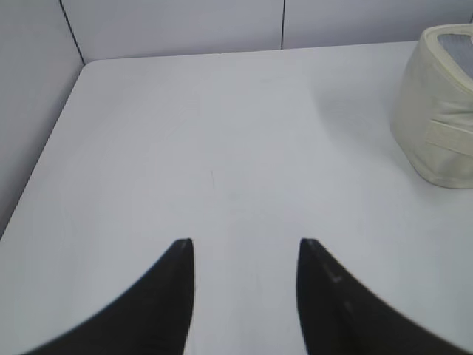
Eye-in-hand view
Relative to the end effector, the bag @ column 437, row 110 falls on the right.
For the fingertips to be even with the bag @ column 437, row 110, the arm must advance 11.5 inches.
